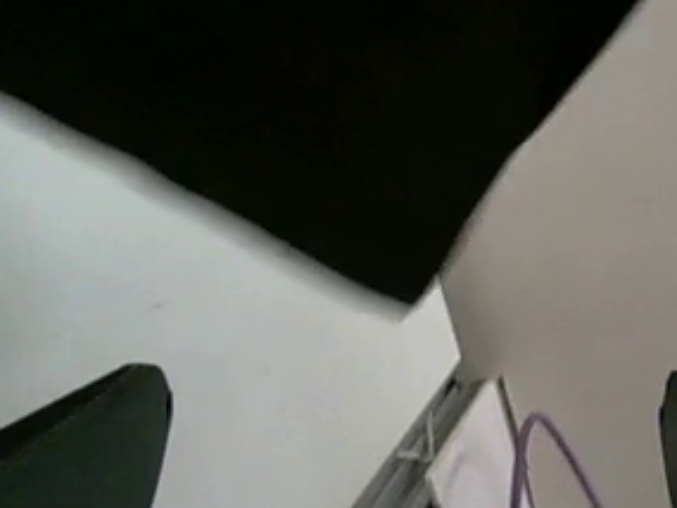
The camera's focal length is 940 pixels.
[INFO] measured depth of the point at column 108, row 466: 0.130 m
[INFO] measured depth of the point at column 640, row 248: 0.724 m
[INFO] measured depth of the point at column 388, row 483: 0.584 m
